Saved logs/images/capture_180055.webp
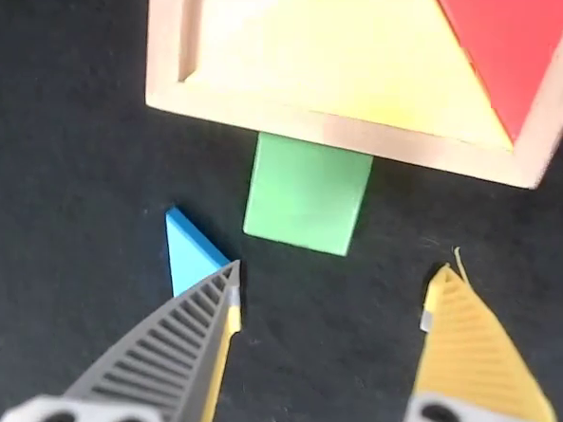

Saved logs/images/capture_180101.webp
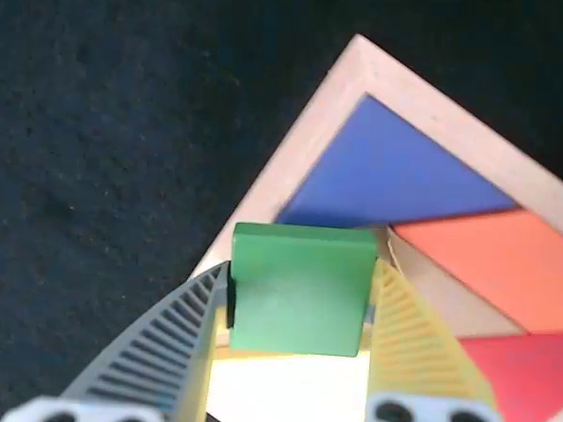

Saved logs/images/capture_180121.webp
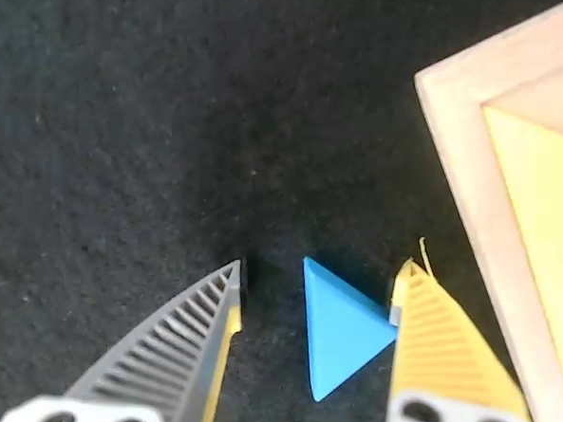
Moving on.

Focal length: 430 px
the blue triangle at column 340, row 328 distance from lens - 4 inches
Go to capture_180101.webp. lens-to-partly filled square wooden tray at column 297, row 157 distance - 5 inches
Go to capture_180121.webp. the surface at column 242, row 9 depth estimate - 4 inches
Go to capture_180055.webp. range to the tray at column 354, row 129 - 5 inches
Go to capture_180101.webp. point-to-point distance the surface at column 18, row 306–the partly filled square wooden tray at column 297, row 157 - 4 inches
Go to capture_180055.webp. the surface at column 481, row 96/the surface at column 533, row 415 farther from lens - the surface at column 481, row 96
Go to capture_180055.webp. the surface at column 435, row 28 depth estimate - 5 inches
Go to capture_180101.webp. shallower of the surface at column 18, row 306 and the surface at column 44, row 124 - the surface at column 44, row 124
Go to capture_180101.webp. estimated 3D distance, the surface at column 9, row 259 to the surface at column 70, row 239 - 1 inch
